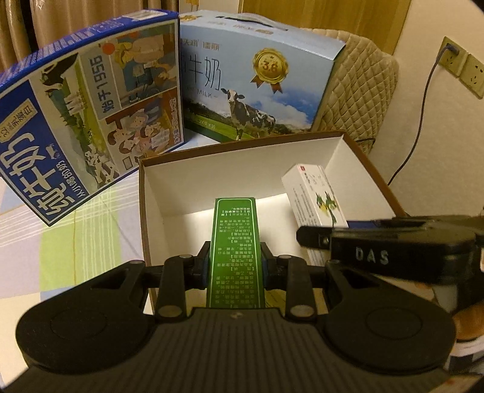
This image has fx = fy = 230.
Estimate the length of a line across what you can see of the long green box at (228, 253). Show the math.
Physical span ≈ 2.9 cm
Edge pixels: (210, 253), (260, 253)
Apparent span = 260 − 210 = 50 px
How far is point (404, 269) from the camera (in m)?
0.077
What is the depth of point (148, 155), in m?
0.341
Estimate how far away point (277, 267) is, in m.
0.106
